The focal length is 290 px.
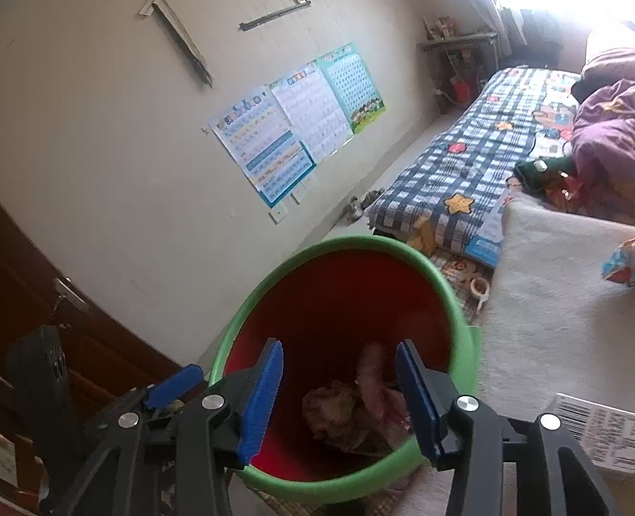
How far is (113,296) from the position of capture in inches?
44.59

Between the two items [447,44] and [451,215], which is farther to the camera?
[447,44]

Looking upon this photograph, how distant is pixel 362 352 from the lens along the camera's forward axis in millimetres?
360

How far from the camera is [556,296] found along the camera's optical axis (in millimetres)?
190

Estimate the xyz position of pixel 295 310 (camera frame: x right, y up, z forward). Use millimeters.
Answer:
(-26, -60, 335)

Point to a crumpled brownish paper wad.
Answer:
(330, 406)

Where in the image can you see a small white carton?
(614,435)

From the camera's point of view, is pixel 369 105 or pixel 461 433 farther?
pixel 369 105

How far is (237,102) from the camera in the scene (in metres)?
1.27

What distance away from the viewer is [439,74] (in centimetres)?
212.3

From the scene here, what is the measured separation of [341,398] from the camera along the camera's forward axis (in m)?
0.33

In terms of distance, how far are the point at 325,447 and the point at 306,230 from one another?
147.7 cm

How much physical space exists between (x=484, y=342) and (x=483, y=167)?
0.85m

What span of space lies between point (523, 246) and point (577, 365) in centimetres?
13.3

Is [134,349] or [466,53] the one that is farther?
[466,53]

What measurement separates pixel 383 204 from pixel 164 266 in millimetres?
1031

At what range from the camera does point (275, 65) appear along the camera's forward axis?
52.02 inches

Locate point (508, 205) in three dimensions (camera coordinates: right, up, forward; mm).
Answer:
(226, 67, 292)

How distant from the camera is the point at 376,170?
1.97m
